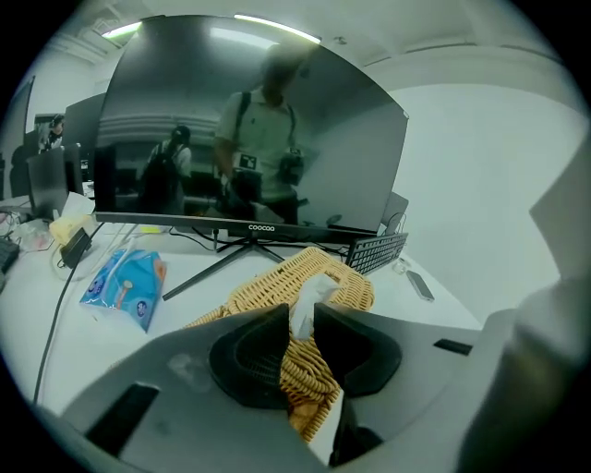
Could you tell me how far apart the spot at <203, 231> and the spot at <264, 175> really are? Give it in cm.
20.4 cm
how far is it the spot at <421, 192> to the spot at <234, 180>
Give it in cm.
87.9 cm
Checking: how far is the spot at <171, 230> from the spot at <306, 114>? Give it in cm.
40.6 cm
Is the spot at <264, 175> further back in the scene than the spot at <303, 224>?
No
Taking the spot at <234, 180> as the reference, how far behind it is the spot at <171, 230> in depth? Give it in cm.
10.6 cm
